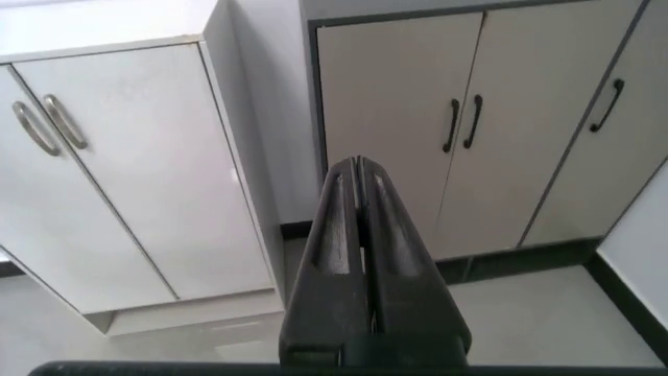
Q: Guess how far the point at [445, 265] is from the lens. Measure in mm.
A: 1132 mm
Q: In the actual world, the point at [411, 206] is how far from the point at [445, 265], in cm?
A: 41 cm
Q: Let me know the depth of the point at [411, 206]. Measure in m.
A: 0.84 m
